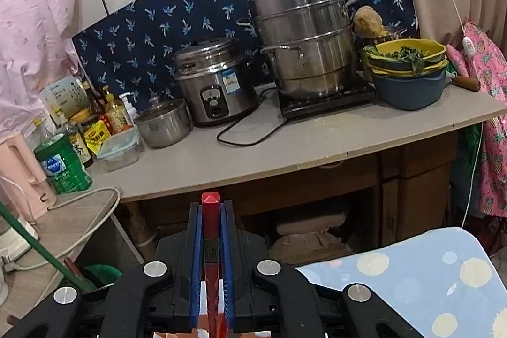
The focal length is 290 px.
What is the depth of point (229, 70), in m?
0.884
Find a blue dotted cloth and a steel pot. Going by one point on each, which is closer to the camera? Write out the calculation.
Blue dotted cloth: pixel (433, 289), depth ~ 25.7 cm
Steel pot: pixel (164, 122), depth ~ 92.4 cm
Depths: 25.7 < 92.4
Answer: blue dotted cloth
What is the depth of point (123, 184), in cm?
80.2
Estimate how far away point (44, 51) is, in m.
1.016
